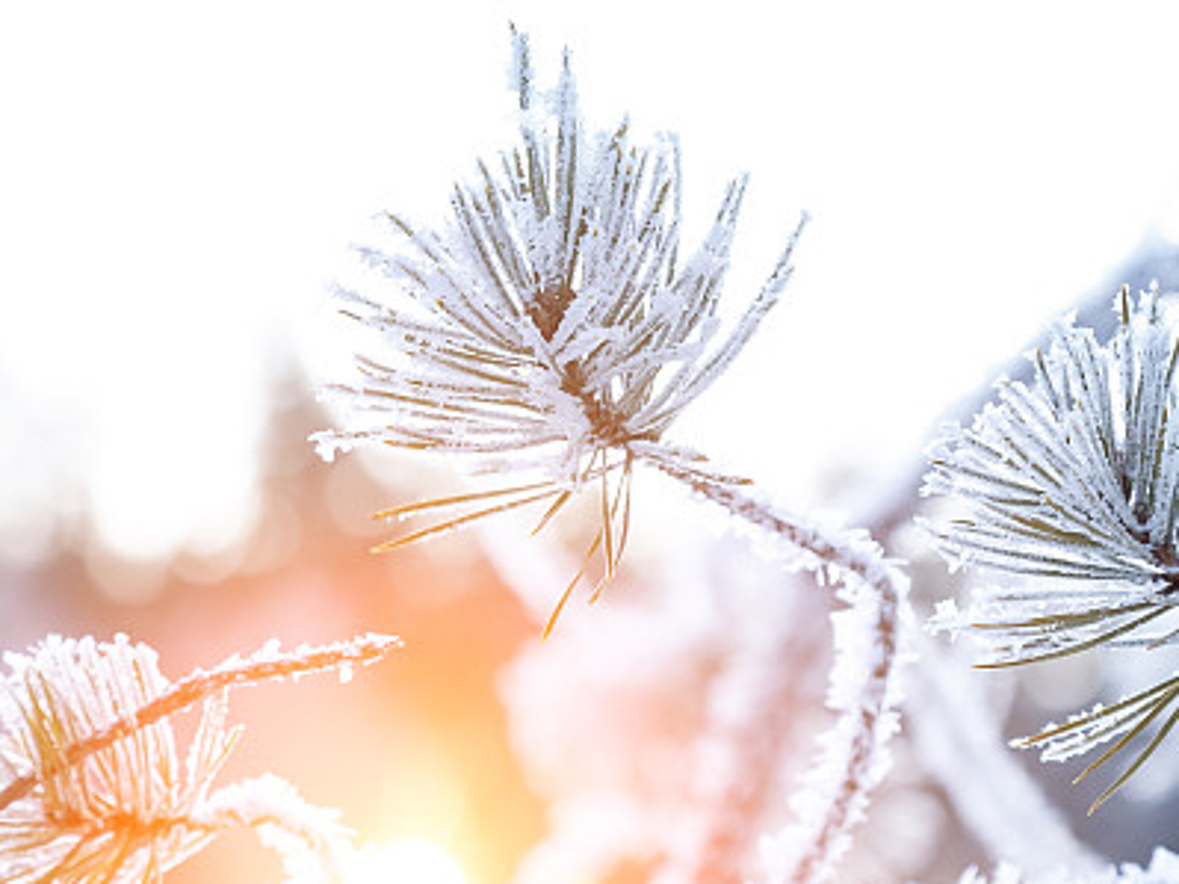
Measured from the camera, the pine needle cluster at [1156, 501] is 0.29 m away.
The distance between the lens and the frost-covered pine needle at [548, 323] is 0.28 m.
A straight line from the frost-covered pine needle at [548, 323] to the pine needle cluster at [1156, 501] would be 0.10 m long.
